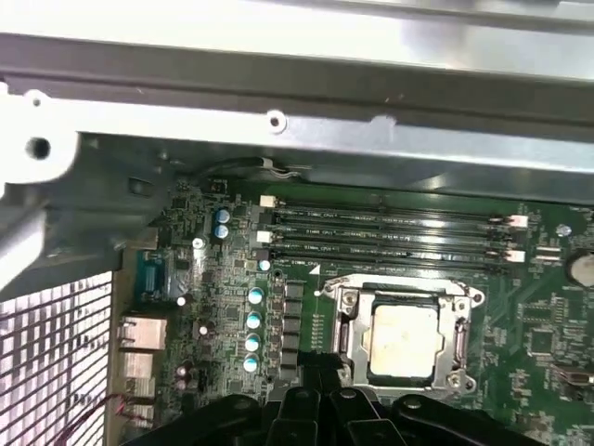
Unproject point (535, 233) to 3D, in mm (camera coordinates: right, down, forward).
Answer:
(153, 4, 234)

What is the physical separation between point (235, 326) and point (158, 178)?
0.358 ft

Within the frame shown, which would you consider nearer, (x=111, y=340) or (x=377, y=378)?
(x=111, y=340)

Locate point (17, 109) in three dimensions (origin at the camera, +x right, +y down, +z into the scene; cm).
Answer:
(-5.9, -2.5, 7.7)

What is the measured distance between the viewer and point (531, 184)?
18.0 cm

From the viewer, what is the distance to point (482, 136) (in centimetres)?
8.0

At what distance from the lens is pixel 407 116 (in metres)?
0.08

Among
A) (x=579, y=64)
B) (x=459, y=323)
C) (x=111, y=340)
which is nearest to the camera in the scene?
(x=111, y=340)

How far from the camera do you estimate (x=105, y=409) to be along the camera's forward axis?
0.631 ft

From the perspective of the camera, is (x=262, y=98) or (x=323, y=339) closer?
(x=262, y=98)

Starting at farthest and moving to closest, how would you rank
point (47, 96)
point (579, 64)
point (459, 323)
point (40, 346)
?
point (579, 64)
point (459, 323)
point (40, 346)
point (47, 96)

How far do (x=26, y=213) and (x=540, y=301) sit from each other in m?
0.27

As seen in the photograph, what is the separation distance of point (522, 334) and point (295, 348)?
14.7 cm

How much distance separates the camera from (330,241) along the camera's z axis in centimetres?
23.0

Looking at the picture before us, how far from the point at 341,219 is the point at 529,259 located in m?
0.12

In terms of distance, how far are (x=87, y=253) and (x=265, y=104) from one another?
105mm

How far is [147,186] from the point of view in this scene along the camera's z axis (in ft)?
0.50

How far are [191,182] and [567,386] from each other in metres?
0.27

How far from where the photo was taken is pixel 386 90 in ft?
0.26

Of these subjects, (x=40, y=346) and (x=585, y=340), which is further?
(x=585, y=340)

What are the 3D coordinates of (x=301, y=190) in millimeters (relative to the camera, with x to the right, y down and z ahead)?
(3, -23, 229)

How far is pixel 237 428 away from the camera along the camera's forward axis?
0.330 ft

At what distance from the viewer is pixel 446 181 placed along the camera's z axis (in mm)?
190
